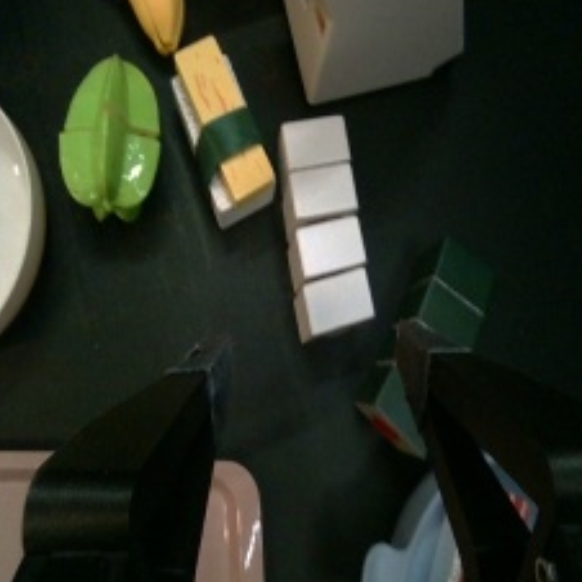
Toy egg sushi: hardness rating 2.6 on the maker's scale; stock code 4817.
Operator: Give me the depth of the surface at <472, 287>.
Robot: 8.7 in
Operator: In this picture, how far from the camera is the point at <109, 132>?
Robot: 7.9 in
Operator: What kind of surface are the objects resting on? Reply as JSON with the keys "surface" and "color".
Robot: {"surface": "flat tabletop or mat", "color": "black"}
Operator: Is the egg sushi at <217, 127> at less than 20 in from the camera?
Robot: Yep
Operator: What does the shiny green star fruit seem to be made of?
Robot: It seems to be made of glossy plastic.
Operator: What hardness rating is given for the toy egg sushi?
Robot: The toy egg sushi has a hardness rating of 2.6 on the maker's scale.
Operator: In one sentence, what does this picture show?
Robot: A dark two-fingered gripper reaches over a black surface holding toy foods, including a green star fruit and a piece of egg sushi, along with a row of white blocks, some dark green blocks and parts of several dishes.
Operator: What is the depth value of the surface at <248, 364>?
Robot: 9.1 in
